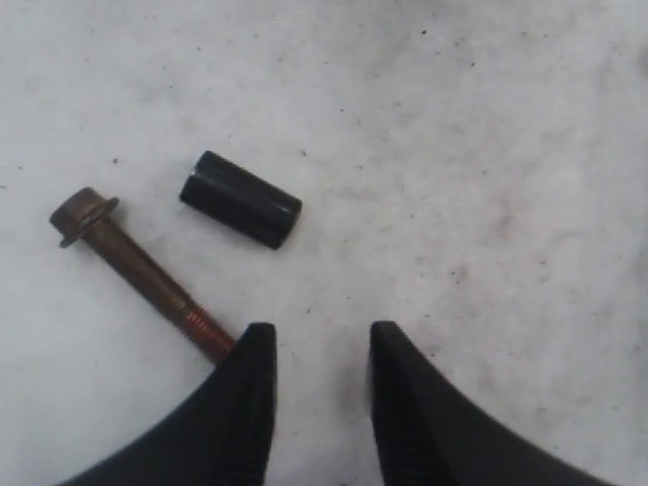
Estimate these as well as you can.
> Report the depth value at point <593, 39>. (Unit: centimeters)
17.7
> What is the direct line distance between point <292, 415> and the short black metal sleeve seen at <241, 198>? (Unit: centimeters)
7.6
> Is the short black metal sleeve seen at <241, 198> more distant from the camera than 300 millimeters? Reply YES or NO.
NO
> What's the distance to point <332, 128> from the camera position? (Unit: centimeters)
16.3
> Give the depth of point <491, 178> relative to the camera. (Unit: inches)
6.8
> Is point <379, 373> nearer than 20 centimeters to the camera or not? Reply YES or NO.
YES
